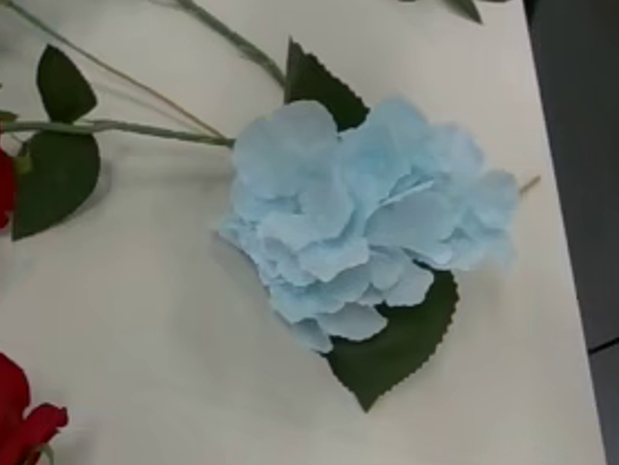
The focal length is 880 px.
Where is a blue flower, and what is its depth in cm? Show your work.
Location: (327, 226)
Edge pixels: (252, 263), (473, 139)
Span in the image = sqrt((473 - 252)**2 + (263 - 139)**2) = 253 px
Physical span ~ 13.5 cm
Distance = focal length * physical span / span in the image = 880 * 13.5 / 253 = 47.0 cm
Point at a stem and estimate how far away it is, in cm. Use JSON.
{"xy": [267, 63], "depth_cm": 61.5}
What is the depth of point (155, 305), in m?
0.467
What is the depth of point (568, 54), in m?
2.374
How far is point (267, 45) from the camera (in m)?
0.628
